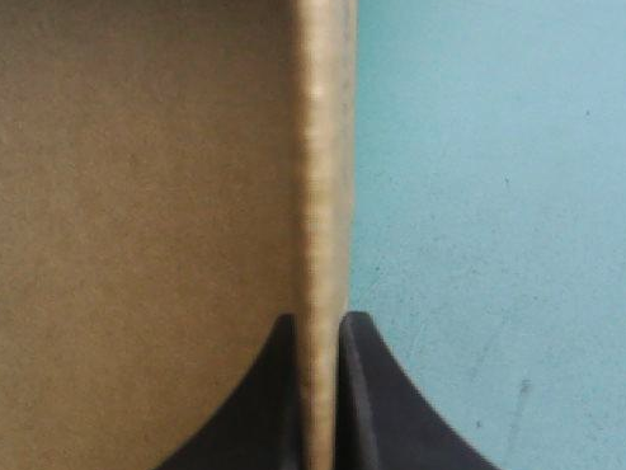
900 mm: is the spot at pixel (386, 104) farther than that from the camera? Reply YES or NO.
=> NO
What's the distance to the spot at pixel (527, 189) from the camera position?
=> 459 mm
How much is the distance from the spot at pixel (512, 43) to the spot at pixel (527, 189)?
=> 135 mm
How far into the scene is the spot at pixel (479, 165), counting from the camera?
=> 469 mm
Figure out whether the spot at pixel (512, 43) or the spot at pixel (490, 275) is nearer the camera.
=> The spot at pixel (490, 275)
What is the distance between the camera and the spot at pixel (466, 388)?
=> 408 mm
